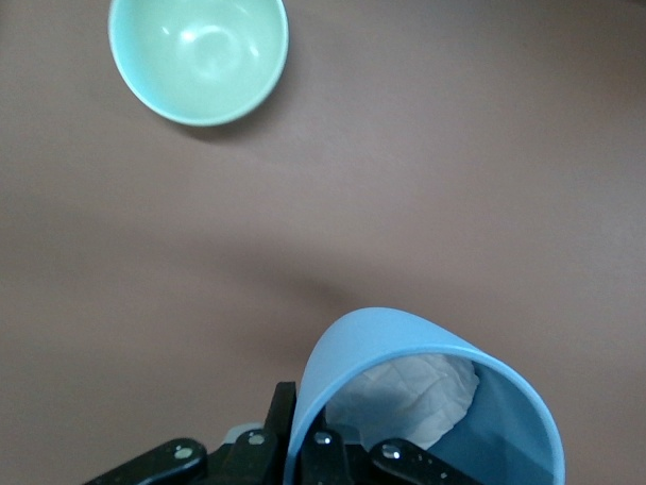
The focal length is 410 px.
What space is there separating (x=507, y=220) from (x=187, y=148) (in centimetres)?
31.0

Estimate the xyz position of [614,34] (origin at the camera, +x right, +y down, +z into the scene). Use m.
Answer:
(0.269, -0.191, 0.379)

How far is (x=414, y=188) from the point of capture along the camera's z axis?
1.278 ft

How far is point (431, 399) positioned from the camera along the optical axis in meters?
0.165

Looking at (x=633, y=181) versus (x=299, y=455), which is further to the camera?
(x=633, y=181)

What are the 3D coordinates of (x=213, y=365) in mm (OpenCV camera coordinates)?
(-108, 121, 403)

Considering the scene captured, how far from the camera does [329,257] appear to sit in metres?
0.395

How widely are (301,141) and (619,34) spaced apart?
31.0 cm

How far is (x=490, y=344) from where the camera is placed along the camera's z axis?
41.1 cm

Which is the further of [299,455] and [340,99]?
[340,99]

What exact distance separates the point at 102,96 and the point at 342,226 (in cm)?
24.7

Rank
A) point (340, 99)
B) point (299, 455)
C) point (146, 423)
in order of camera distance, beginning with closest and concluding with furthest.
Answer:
1. point (299, 455)
2. point (340, 99)
3. point (146, 423)

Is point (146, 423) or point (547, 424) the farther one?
point (146, 423)

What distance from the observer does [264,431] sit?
12.0 cm

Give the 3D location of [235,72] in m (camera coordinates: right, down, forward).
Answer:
(-0.075, -0.146, 0.356)

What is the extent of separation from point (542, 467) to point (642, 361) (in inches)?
15.82

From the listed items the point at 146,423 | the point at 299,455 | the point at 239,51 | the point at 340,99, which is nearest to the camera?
the point at 299,455

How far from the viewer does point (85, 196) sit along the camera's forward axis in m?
0.380

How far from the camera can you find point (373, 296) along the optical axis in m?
0.401

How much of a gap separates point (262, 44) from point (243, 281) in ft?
0.687

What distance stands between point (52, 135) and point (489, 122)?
40.1 cm

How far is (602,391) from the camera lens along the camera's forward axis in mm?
420

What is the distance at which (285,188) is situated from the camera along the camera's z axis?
0.385 meters
